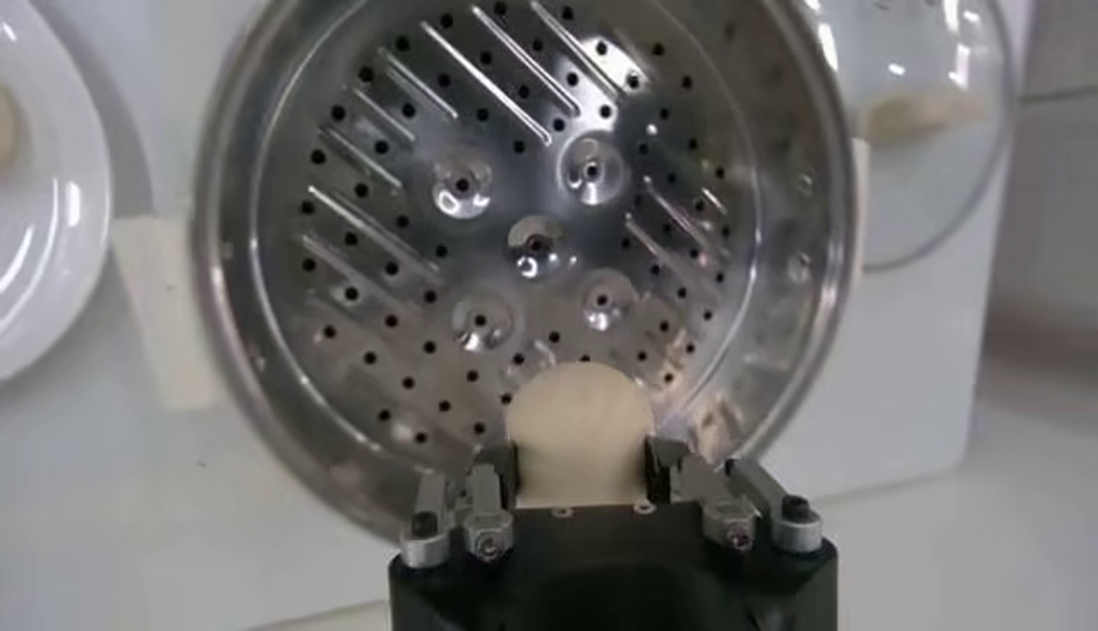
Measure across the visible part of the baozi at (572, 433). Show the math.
True span ≈ 5.5 cm
Endpoints: (512, 437), (651, 430)
Apparent span = √((651 - 512)² + (437 - 430)²) = 139 px
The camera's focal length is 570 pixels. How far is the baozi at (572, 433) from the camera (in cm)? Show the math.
Depth = focal length × true span / apparent span = 570 × 5.5 / 139 = 22.6 cm
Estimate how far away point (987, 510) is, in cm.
54.0
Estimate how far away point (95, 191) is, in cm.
35.9
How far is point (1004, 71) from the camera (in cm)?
53.8
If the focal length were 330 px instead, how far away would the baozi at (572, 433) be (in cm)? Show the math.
Depth = focal length × true span / apparent span = 330 × 5.5 / 139 = 13.1 cm
